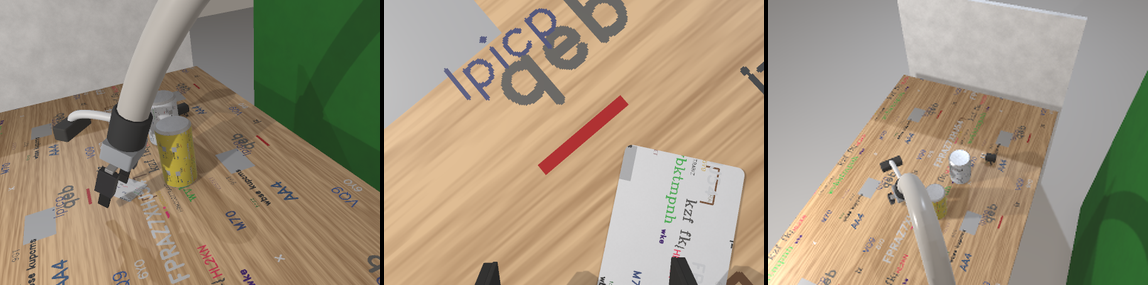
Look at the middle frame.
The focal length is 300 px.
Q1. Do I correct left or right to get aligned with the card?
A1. right

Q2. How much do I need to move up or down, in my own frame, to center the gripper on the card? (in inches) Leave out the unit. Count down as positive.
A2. -0.4

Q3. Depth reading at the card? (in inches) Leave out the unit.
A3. 5.3

